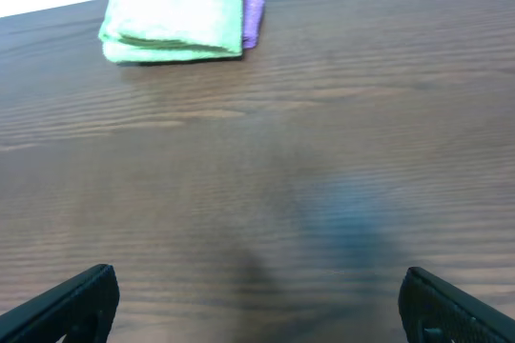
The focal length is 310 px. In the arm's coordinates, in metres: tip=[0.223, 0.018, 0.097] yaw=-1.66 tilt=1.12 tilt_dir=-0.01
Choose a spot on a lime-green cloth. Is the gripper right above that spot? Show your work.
Lime-green cloth: pixel (154, 30)
Where the gripper would land: (280, 341)
Error right in the picture: about -0.117 m
Error up in the picture: about 0.284 m
Picture right, in the arm's axes = (cos(yaw), sin(yaw)) = (cos(-1.66), sin(-1.66)) = (-0.089, -0.996)
Picture up, in the arm's axes = (-sin(yaw), cos(yaw)) = (0.996, -0.089)
Move = error right * picture right + error up * picture up = -0.117 * (-0.089, -0.996) + 0.284 * (0.996, -0.089) = (0.293, 0.091) m
Goal = tip + move = (0.223, 0.018) + (0.293, 0.091) = (0.516, 0.109) m
Distance to move = sqrt(0.293^2 + 0.091^2) = 0.307 m
Lined up (within 0.02 m)? 0.307 >= 0.02, so no
